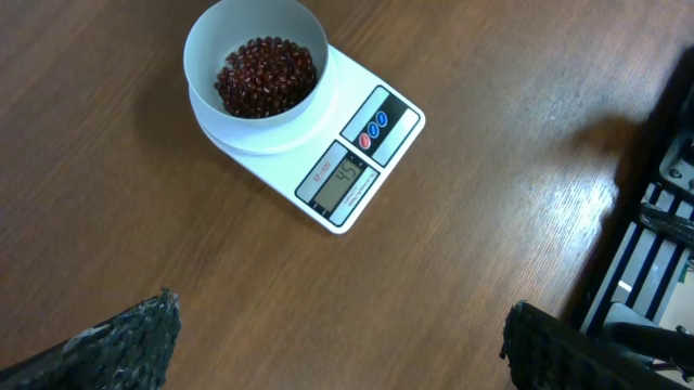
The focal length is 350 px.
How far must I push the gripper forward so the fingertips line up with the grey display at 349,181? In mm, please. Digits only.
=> 243
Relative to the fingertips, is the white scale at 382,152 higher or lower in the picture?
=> higher
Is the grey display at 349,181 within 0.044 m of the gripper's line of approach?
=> no
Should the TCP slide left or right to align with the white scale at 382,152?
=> right
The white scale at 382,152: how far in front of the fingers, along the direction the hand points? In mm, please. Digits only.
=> 263
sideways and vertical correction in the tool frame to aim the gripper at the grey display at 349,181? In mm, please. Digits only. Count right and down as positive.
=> 2, 66
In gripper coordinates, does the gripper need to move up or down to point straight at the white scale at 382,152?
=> down
